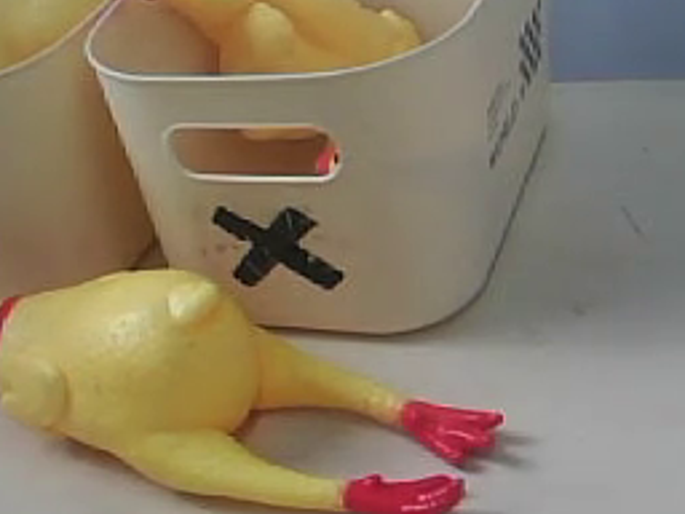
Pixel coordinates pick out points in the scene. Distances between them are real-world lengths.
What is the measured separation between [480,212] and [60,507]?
22.7 centimetres

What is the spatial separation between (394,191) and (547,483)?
133 millimetres

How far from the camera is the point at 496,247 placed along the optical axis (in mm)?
635

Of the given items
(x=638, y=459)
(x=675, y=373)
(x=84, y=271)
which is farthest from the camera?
(x=84, y=271)

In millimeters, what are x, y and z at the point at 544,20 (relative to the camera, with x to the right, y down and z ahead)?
(100, -119, 689)

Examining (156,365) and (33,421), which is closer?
(156,365)

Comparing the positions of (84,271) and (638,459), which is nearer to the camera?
(638,459)

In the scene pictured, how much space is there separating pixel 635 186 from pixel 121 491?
302 mm

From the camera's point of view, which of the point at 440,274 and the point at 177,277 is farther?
the point at 440,274

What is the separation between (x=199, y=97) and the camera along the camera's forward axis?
1.774 feet

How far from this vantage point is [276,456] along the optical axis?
0.558 meters

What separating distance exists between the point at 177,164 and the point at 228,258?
55 mm

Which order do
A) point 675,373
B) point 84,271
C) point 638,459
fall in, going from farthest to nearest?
point 84,271 > point 675,373 > point 638,459

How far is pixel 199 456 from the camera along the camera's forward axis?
1.743ft

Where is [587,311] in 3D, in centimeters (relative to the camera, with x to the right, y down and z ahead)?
(10.8, 2.5, 60.6)

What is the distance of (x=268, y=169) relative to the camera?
1.906 feet

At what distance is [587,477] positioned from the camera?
0.521 m

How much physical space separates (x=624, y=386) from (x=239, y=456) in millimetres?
162

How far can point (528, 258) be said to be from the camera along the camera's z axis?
2.120 feet

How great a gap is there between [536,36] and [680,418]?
0.717 feet

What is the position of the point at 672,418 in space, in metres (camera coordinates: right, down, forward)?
(0.129, 0.064, 0.540)

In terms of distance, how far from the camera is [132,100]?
21.92 inches

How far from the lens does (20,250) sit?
0.634 m
